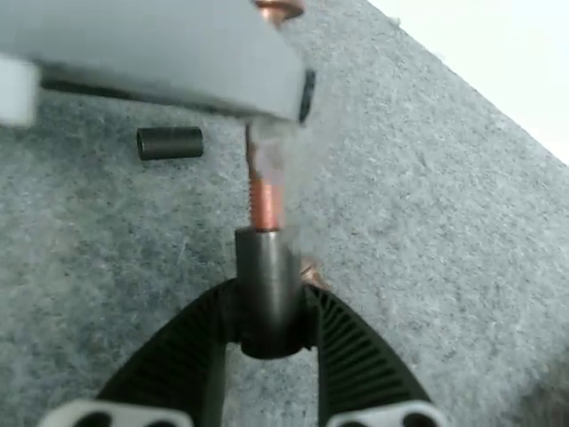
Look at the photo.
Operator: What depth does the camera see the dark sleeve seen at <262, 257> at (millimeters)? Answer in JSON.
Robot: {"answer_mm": 104}
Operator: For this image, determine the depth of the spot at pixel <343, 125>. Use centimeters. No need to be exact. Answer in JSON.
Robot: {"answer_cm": 30}
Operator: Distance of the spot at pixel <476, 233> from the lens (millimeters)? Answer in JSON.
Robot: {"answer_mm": 282}
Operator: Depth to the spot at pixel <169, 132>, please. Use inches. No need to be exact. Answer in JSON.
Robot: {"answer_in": 9}
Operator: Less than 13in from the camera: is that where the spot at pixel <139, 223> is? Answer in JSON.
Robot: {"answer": true}
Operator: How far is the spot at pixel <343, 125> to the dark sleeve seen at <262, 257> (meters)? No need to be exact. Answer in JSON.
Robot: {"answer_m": 0.21}
